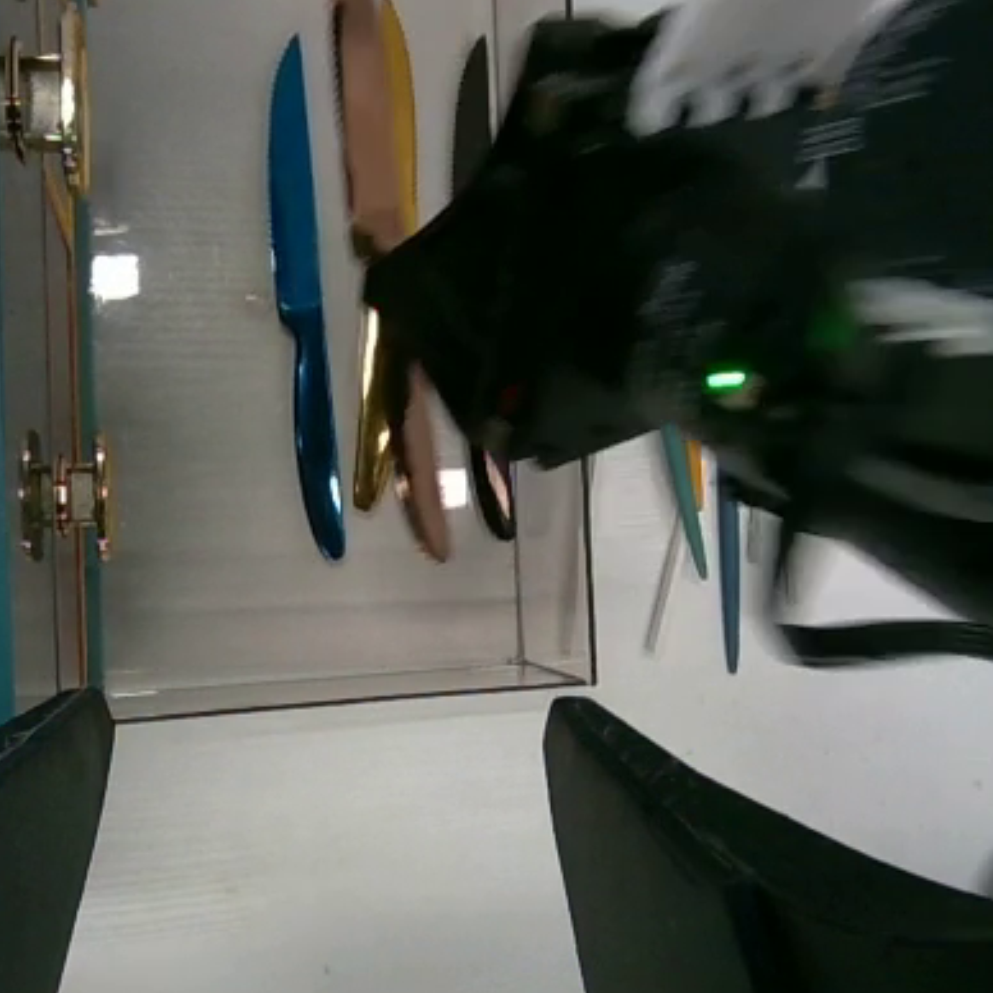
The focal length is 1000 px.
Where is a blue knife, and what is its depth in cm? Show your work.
Position in the image: (298, 275)
Opposite edges: (279, 64), (322, 553)
Span in the image = sqrt((322 - 279)^2 + (553 - 64)^2) = 491 px
Real span: about 20.5 cm
Depth = focal length * real span / span in the image = 1000 * 20.5 / 491 = 41.8 cm
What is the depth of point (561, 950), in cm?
45.8
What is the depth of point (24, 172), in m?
0.222
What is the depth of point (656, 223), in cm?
20.0
